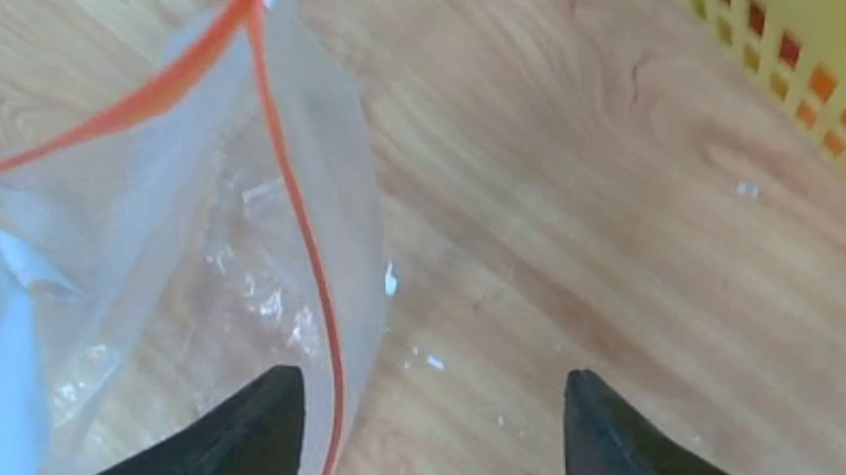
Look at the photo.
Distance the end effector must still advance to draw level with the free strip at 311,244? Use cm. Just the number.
18.3
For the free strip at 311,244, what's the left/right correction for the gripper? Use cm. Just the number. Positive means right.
-6.6
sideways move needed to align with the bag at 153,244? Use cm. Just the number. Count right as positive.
-14.7
